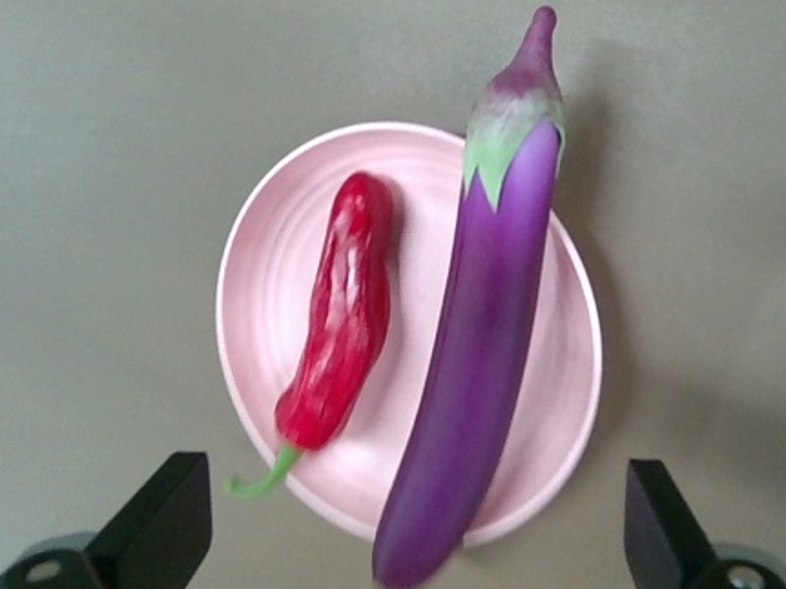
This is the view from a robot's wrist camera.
Prompt: Estimate the left/right move needed to align the gripper with the eggplant at pixel <476, 336>.
Response: 0.6 inches to the right

Prompt: Alignment to the chili pepper at pixel <334, 316>, two components please: lateral and vertical.
Response: 1.9 inches to the left; 0.4 inches up

Prompt: What is the depth value of the chili pepper at pixel <334, 316>?
Response: about 12.7 inches

Prompt: Distance from the jaw tips to the eggplant at pixel <476, 336> along the approach axis?
Response: about 4.1 inches

